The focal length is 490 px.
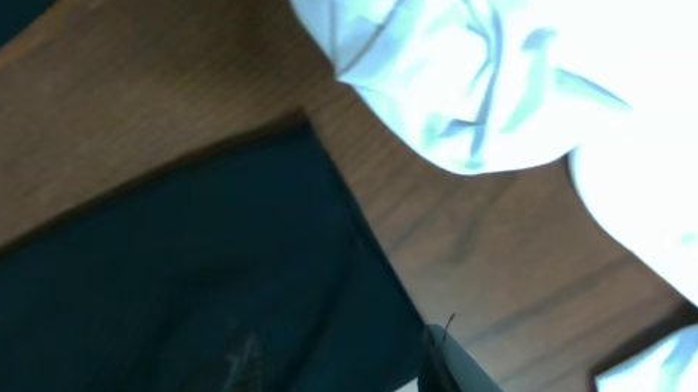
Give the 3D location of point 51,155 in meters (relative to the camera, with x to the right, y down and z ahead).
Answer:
(-0.125, -0.017, 0.202)

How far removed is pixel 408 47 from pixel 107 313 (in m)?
0.170

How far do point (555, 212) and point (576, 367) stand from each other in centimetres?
7.4

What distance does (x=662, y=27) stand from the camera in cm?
21.6

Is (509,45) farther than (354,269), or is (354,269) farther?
(354,269)

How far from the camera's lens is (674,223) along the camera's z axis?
0.224 metres

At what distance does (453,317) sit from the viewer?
22.4cm

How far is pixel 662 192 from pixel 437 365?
19.3 cm

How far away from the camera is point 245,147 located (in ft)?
0.689

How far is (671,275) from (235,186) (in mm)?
199

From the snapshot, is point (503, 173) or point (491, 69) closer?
point (491, 69)

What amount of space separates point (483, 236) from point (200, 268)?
12.7cm

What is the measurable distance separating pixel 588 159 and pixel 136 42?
0.665 ft

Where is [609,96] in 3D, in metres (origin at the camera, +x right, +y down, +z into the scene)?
(0.113, -0.043, 0.211)

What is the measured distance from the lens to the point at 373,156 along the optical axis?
8.49 inches

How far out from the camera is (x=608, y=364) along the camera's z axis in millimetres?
233

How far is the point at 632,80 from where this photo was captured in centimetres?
21.7

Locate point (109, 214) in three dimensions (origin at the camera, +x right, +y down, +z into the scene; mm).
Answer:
(-103, 8, 206)

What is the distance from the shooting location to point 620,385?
0.745 feet

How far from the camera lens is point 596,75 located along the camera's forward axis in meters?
0.215
